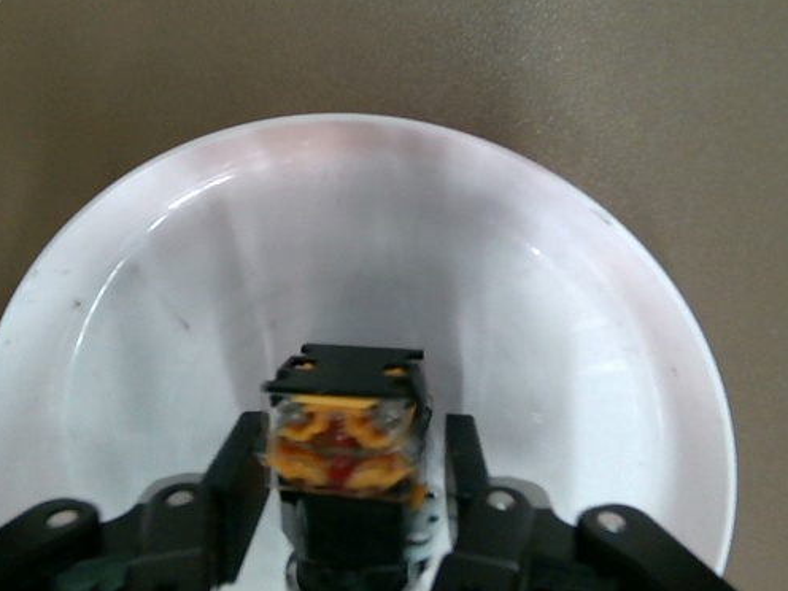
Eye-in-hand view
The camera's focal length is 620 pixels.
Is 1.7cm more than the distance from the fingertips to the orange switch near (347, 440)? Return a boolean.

False

